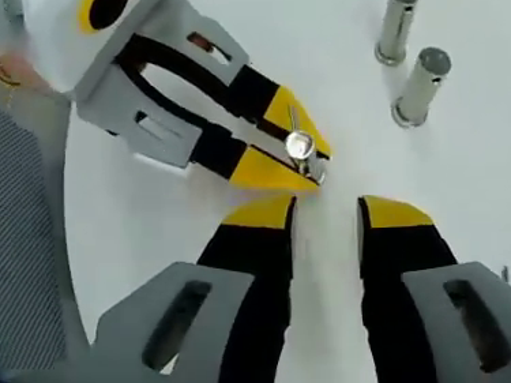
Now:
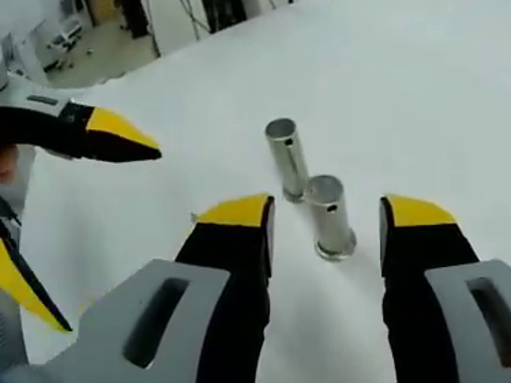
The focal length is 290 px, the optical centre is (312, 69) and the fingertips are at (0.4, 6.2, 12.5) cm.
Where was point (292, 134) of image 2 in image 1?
[413, 2]
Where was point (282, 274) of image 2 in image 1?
[347, 129]
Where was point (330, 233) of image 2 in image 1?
[416, 102]
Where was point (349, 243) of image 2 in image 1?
[421, 117]
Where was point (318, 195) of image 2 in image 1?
[428, 64]
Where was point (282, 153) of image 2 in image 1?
[395, 16]
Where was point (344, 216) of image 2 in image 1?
[434, 92]
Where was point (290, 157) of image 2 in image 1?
[401, 22]
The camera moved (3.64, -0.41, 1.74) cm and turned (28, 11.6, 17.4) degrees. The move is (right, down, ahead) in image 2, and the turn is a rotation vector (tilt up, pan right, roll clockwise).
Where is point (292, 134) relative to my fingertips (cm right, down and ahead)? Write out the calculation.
In image 1: (413, 2)
Lens distortion: too large to triangulate
Depth by eye ≈ 16.6 cm
Right of the camera = (x − centre x) × depth ÷ focal length = (292 − 312) × 16.6 ÷ 290 = -1.1 cm
Down from the camera = (y − centre y) × depth ÷ focal length = (134 − 69) × 16.6 ÷ 290 = 3.7 cm
Offset = (right, down, depth) − fingertips = (-1.1, 3.7, 16.6) − (0.4, 6.2, 12.5) = (-1.5, -2.5, 4.1) cm
Between the fingers? no
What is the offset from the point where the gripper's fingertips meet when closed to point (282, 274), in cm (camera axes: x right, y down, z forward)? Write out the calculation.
In image 1: (347, 129)
Lens distortion: too large to triangulate
Depth by eye ≈ 14.3 cm
Right of the camera ≈ -1.8 cm
Down from the camera ≈ 12.5 cm
Offset = (right, down, depth) − fingertips = (-1.8, 12.5, 14.3) − (0.4, 6.2, 12.5) = (-2.2, 6.3, 1.8) cm
Between the fingers? no
